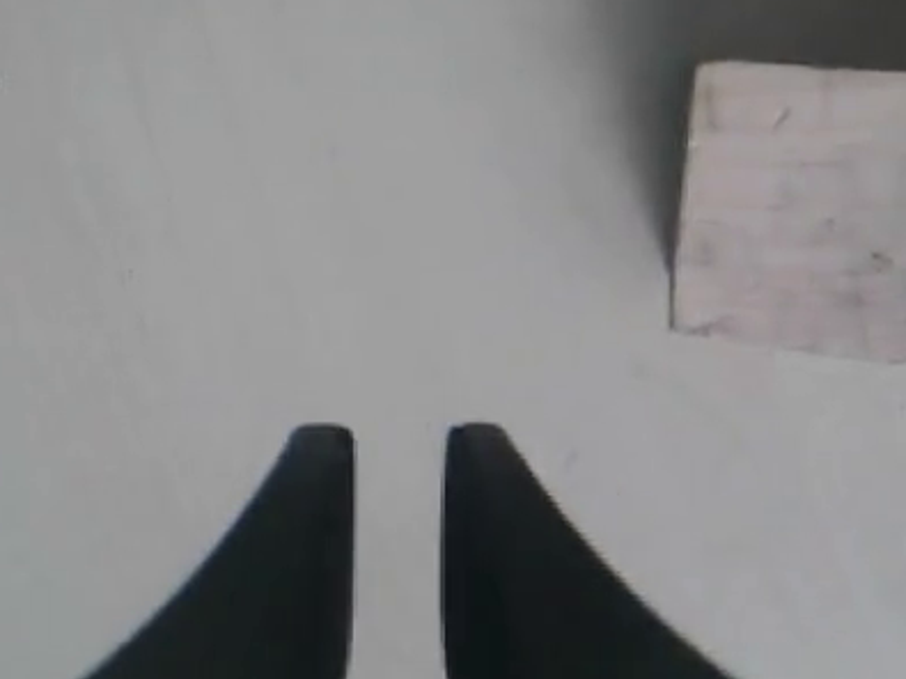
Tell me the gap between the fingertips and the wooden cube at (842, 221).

Around 73 mm.

